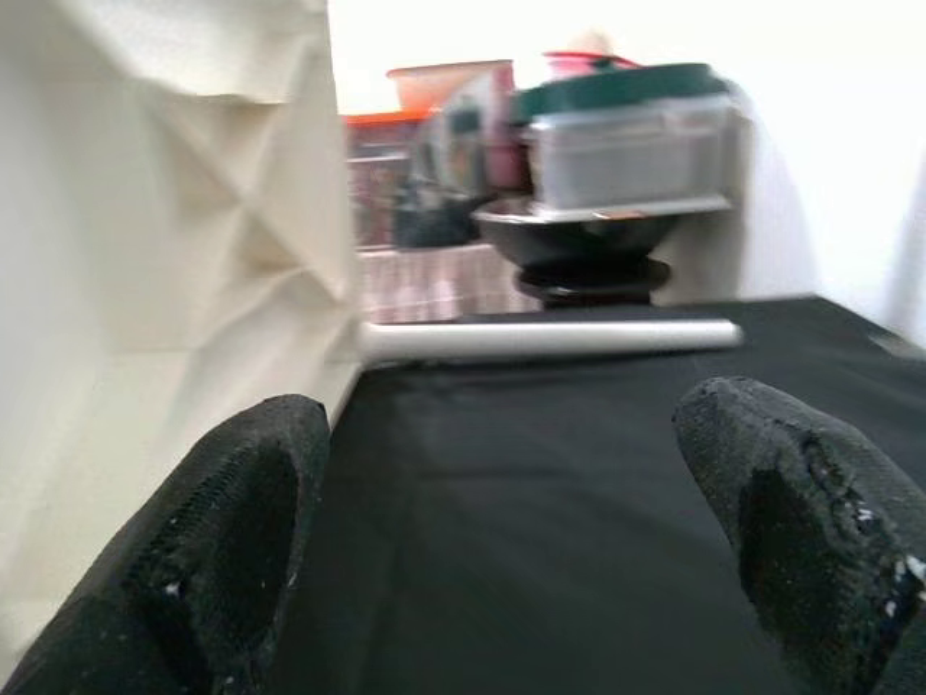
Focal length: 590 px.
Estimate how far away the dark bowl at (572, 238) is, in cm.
103.2
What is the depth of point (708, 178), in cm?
92.3
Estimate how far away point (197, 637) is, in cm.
6.2
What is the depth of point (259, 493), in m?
0.075
